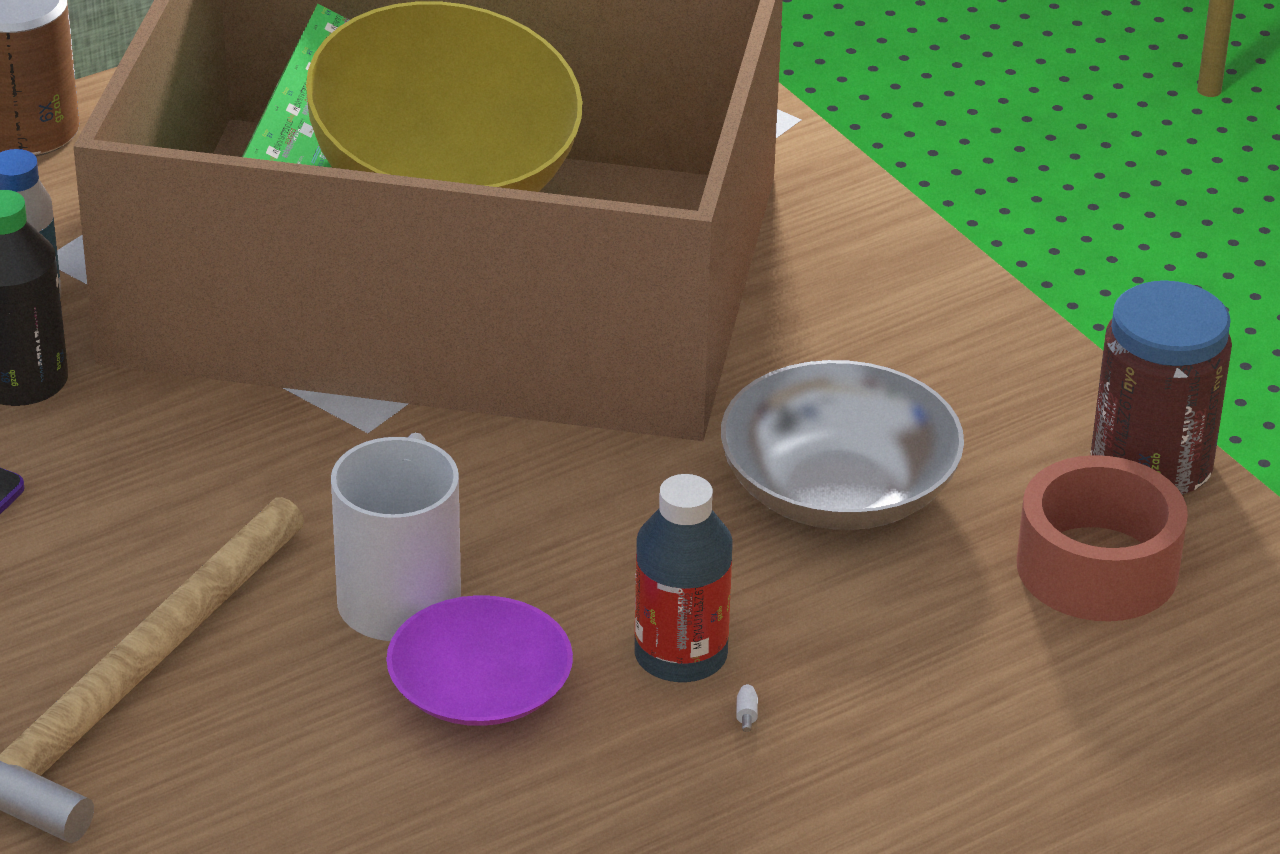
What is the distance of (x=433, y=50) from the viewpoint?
2303 mm

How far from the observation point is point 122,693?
201.2 centimetres

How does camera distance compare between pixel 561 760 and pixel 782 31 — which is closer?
pixel 561 760

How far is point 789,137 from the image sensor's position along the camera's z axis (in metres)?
2.49

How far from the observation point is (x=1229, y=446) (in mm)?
3540

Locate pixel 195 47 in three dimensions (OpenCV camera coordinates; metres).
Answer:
(-0.302, -0.258, 2.381)

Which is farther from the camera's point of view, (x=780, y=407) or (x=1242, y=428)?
(x=1242, y=428)

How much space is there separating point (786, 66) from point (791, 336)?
1.81 m

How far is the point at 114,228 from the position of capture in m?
2.20

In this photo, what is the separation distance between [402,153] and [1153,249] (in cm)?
167.8

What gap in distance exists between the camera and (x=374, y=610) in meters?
2.06

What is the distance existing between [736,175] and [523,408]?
20.1cm

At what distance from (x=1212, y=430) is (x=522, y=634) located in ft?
1.48

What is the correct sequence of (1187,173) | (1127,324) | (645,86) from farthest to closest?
1. (1187,173)
2. (645,86)
3. (1127,324)

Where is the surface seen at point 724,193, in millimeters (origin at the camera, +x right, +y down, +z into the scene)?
(52, -144, 2166)

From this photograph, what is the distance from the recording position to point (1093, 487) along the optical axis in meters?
2.14

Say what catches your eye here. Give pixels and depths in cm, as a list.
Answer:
- bowl (841, 443): 221.6 cm

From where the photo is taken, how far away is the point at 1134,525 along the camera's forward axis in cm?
214.9
